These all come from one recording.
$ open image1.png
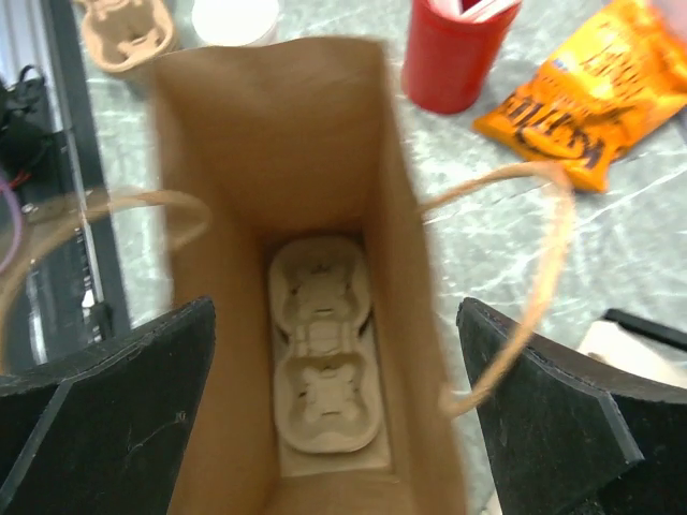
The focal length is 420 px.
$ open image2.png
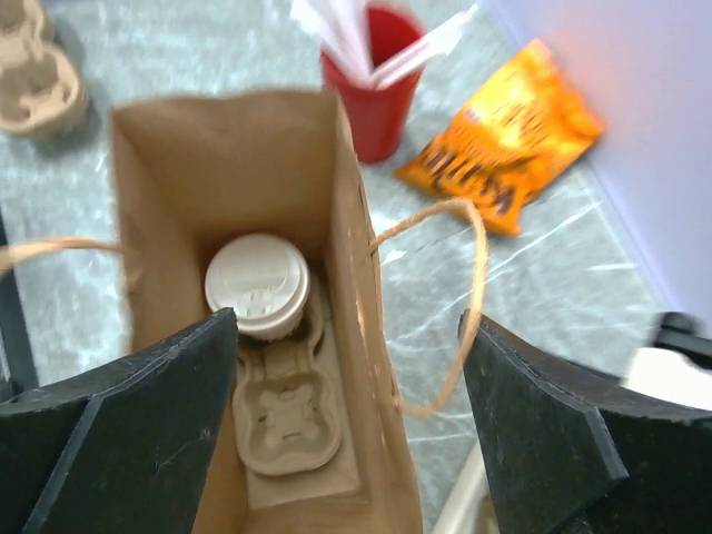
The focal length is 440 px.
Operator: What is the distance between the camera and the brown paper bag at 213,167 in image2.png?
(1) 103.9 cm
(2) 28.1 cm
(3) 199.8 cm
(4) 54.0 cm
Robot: 2
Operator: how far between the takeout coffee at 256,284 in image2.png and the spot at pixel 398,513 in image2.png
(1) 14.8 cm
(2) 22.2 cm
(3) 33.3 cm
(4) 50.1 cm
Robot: 2
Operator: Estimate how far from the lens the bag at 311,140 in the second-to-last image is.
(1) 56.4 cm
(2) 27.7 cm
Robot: 2
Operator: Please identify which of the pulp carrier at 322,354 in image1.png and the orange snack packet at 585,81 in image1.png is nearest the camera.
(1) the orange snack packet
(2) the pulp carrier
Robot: 2
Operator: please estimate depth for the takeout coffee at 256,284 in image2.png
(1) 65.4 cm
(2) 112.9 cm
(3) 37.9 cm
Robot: 3
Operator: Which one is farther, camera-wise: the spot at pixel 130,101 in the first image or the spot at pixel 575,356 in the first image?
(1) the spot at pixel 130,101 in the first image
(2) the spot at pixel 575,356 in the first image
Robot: 1
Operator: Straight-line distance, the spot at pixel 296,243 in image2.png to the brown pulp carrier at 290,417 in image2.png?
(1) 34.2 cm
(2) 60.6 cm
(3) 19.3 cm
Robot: 3
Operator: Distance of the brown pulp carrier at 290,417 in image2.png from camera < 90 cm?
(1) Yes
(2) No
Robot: 1
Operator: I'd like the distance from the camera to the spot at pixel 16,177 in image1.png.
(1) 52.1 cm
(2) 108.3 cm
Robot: 1
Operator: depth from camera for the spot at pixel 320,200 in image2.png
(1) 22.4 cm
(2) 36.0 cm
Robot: 2
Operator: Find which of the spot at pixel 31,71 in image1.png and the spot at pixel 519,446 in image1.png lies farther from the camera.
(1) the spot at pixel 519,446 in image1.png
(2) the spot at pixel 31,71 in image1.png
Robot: 2
